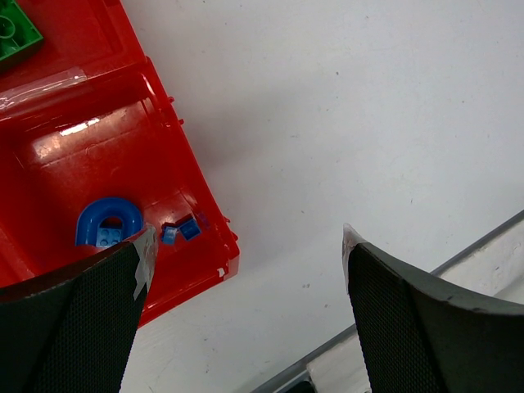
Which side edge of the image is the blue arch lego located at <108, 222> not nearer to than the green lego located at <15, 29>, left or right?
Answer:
left
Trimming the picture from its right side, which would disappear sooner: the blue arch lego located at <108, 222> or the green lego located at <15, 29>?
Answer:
the blue arch lego
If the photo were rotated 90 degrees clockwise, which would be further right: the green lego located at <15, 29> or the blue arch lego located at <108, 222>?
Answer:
the green lego
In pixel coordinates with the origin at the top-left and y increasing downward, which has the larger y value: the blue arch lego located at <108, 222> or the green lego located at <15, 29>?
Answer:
the blue arch lego
